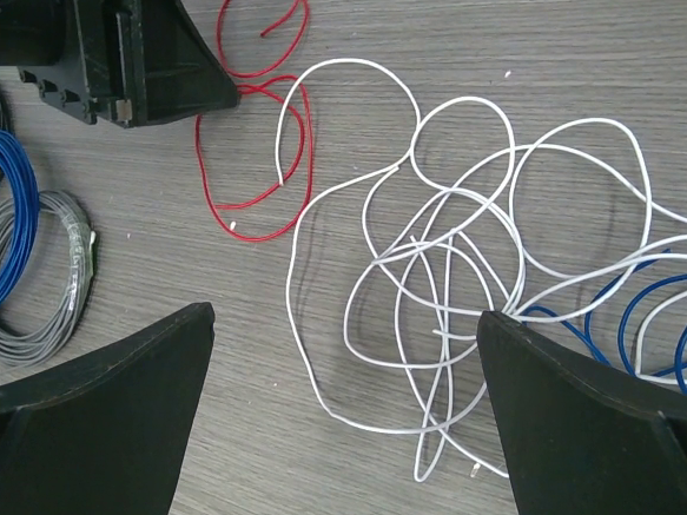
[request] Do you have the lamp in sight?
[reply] no
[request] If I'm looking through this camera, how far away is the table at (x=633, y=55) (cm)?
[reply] 21cm
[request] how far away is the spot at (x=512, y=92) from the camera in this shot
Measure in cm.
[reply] 23cm
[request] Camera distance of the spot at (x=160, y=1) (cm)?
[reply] 22cm
